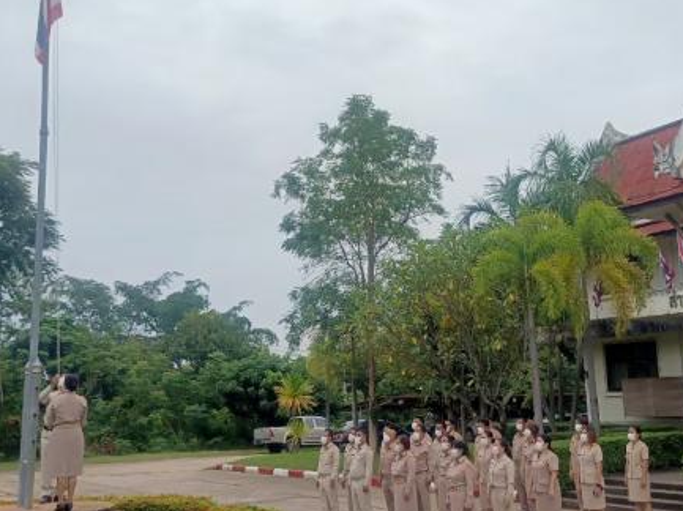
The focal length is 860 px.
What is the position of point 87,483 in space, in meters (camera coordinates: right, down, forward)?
(-6.01, 5.40, 20.53)

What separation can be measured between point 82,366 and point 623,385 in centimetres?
2351

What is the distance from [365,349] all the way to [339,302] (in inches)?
253

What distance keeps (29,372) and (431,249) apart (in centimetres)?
986

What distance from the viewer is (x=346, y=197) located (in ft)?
83.2

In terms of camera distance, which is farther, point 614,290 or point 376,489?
point 376,489

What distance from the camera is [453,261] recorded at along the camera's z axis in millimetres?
17133

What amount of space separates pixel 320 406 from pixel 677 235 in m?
22.2

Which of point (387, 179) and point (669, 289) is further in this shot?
point (387, 179)

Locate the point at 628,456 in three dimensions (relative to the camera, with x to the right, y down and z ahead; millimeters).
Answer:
(3859, 2703, 11375)

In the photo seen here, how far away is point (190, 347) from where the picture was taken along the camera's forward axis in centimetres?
3825

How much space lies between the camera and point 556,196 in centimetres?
1585

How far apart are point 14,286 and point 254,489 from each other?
19.7m

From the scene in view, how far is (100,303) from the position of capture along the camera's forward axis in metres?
54.0

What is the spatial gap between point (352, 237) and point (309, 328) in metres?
3.13

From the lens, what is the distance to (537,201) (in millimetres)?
16495

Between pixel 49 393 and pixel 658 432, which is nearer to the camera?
pixel 49 393

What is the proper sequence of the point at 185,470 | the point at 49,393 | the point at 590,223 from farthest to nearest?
the point at 185,470 > the point at 590,223 > the point at 49,393

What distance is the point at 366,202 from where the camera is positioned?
25.3 metres

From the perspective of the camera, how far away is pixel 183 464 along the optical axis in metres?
26.3

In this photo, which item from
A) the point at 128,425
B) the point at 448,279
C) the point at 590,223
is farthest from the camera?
the point at 128,425

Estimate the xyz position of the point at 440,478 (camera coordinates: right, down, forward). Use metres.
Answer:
(1.26, 2.83, 10.81)

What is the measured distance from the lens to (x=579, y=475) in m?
11.1
